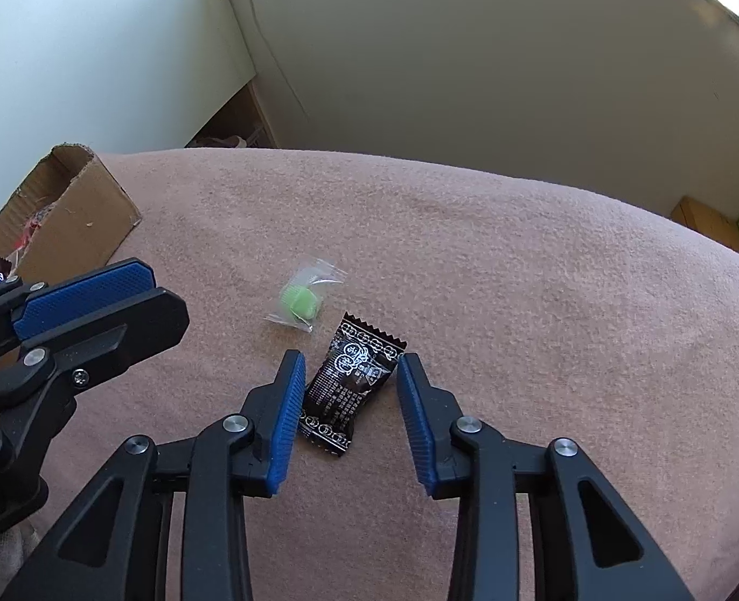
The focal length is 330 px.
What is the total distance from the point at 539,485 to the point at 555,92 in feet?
1.870

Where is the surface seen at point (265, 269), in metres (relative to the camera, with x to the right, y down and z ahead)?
(-0.051, -0.015, 0.158)

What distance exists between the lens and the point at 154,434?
12.4cm

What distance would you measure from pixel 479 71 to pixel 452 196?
42.5 cm

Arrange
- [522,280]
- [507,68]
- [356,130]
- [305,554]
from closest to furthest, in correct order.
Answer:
[305,554] < [522,280] < [507,68] < [356,130]

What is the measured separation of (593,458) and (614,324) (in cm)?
6.0

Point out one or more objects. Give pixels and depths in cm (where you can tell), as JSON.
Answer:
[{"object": "clear wrapper", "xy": [300, 304]}, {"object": "black printed snack packet", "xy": [350, 395], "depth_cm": 11.9}, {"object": "open cardboard box", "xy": [75, 218], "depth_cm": 14.1}, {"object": "pink cloth", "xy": [533, 288], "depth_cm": 13.6}]

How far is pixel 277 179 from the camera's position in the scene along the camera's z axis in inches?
7.36

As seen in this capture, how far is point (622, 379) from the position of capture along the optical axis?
0.110 meters

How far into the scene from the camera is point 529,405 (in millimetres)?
114

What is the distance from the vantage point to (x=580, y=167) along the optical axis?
0.502 m

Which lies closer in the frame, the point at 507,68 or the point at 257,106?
the point at 507,68

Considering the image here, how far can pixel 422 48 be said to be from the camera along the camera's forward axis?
41.5 centimetres

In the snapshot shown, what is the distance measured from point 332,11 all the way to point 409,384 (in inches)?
22.57

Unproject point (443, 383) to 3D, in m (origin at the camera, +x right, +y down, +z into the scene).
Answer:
(0.029, 0.032, 0.124)

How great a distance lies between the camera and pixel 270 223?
17.2cm

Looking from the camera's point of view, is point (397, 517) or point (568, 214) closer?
point (397, 517)

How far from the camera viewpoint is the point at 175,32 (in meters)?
0.328
